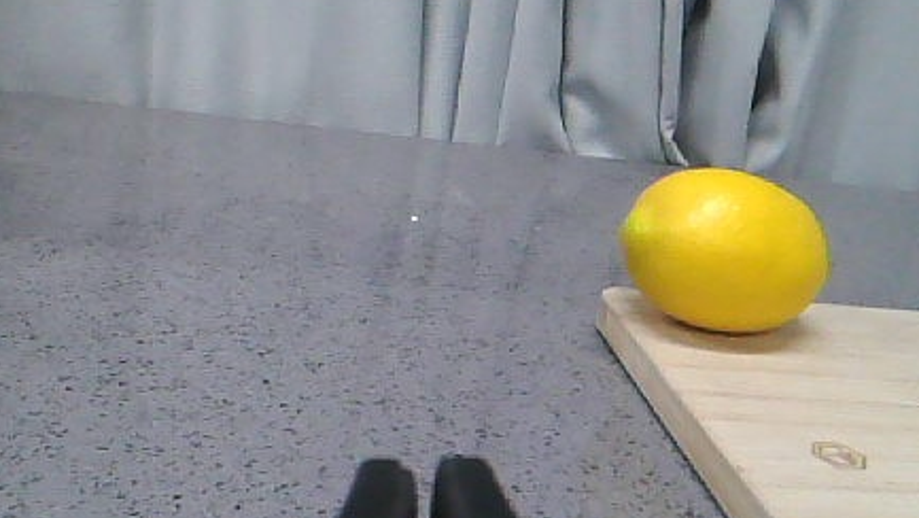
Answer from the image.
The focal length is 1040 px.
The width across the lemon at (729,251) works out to 8 cm.
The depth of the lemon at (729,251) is 39 cm.
